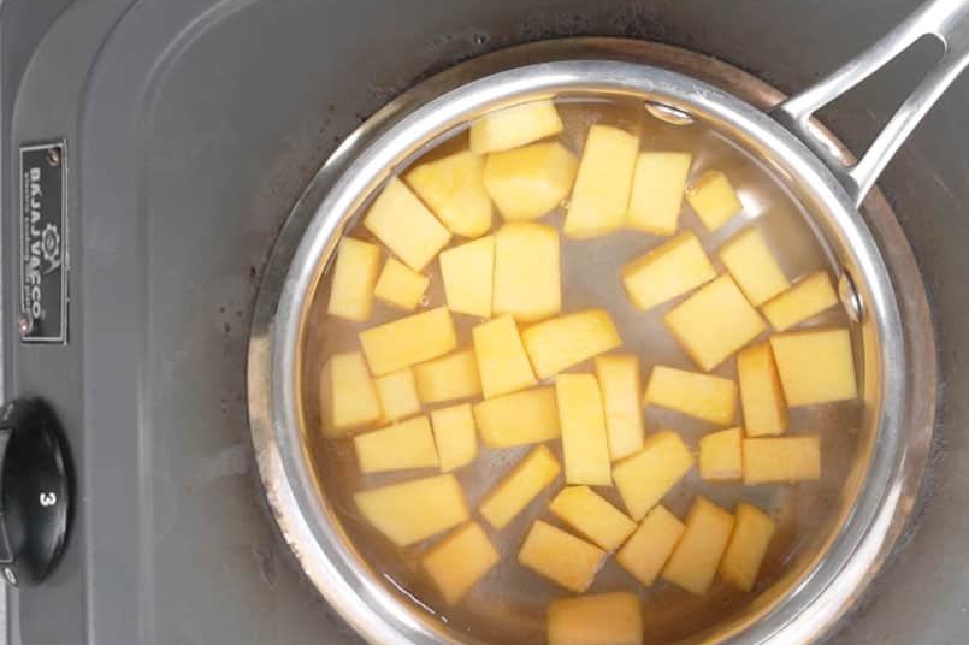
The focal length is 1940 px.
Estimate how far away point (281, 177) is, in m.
0.497
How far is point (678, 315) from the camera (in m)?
0.491
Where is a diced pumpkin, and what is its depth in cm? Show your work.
Pixel: (582, 428)
Edge pixels: (573, 374), (590, 483)
Size in pixels = √((590 - 573)² + (483 - 374)²) = 110 px
Physical size ≈ 2.8 cm
Depth = focal length × physical size / size in pixels = 1940 × 2.8 / 110 = 49.4 cm
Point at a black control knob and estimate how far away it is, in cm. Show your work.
Pixel: (4, 493)
Edge pixels: (4, 406), (7, 581)
Size in pixels = √((7 - 4)² + (581 - 406)²) = 175 px
Physical size ≈ 4.5 cm
Depth = focal length × physical size / size in pixels = 1940 × 4.5 / 175 = 49.9 cm
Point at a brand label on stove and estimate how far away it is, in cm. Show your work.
Pixel: (43, 243)
Edge pixels: (43, 143), (43, 342)
Size in pixels = 342 - 143 = 199 px
Physical size ≈ 5.2 cm
Depth = focal length × physical size / size in pixels = 1940 × 5.2 / 199 = 50.7 cm
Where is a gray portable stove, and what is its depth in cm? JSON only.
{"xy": [164, 447], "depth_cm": 49.3}
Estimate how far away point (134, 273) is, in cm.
48.9
